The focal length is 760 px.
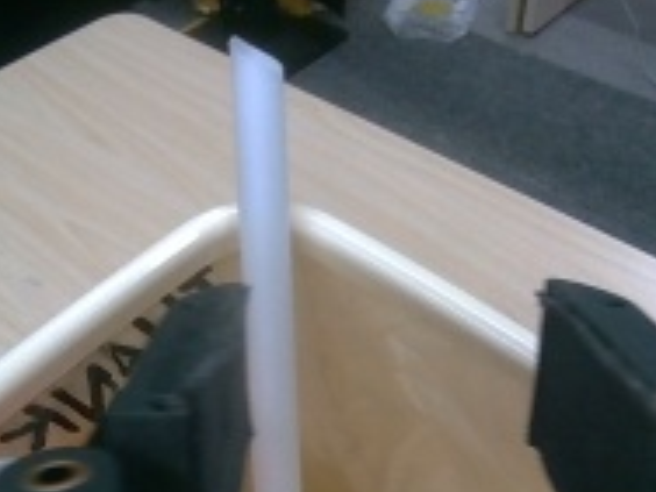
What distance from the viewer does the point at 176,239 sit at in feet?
0.590

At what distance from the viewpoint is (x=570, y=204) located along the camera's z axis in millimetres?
1329

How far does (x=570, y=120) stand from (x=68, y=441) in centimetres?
144.7

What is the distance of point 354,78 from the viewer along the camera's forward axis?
1.610 m

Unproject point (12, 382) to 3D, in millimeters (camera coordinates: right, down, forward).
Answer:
(-66, 29, 158)

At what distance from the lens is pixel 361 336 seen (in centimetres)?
19.3

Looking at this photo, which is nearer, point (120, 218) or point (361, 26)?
point (120, 218)

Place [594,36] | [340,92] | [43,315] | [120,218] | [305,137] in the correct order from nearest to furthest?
[43,315] → [120,218] → [305,137] → [340,92] → [594,36]

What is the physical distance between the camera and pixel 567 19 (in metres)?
1.738

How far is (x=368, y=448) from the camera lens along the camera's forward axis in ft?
0.734

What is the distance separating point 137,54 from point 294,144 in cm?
15.3

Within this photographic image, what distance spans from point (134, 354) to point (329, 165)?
0.855 feet

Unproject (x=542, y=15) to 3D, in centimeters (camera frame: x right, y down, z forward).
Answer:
(47.1, -50.3, 169.2)

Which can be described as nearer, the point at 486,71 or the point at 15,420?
the point at 15,420

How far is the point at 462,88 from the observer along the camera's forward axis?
5.166 ft

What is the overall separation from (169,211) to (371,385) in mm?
234

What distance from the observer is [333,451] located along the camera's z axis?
237 mm
